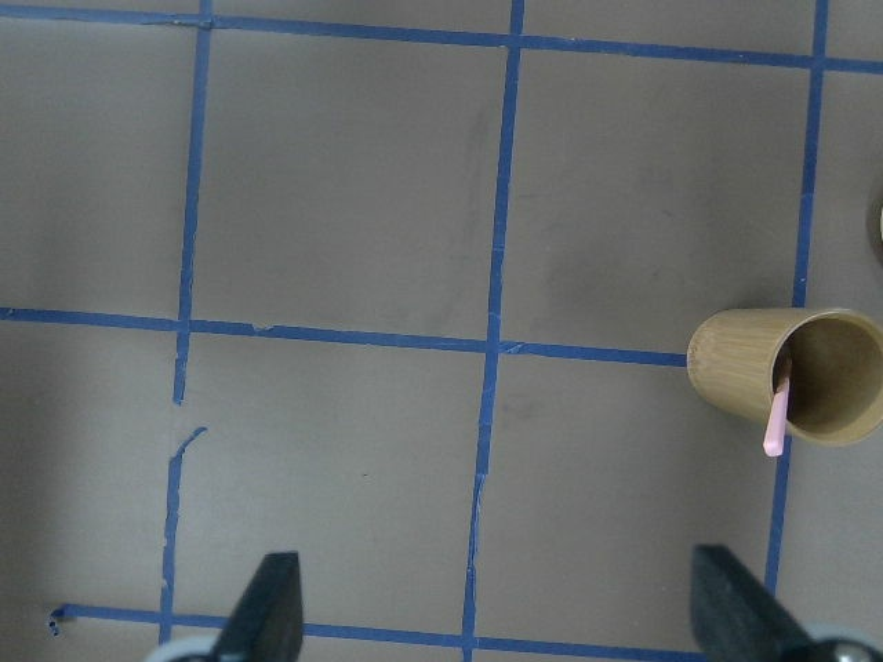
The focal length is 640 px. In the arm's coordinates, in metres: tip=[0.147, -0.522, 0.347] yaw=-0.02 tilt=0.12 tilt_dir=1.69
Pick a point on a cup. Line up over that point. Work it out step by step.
Cup: pixel (835, 345)
Going straight down, the gripper lands at: (468, 414)
Gap right in the picture: about 0.246 m
Gap up in the picture: about 0.051 m
Picture right, in the arm's axes = (cos(yaw), sin(yaw)) = (cos(-0.02), sin(-0.02)) = (1.000, -0.020)
Picture up, in the arm's axes = (-sin(yaw), cos(yaw)) = (0.020, 1.000)
Move = gap right * picture right + gap up * picture up = 0.246 * (1.000, -0.020) + 0.051 * (0.020, 1.000) = (0.247, 0.046) m
Goal = tip + move = (0.147, -0.522) + (0.247, 0.046) = (0.394, -0.476) m
Distance to move = sqrt(0.247^2 + 0.046^2) = 0.251 m
Lined up to begin with (within 0.02 m)? 0.251 >= 0.02, so no
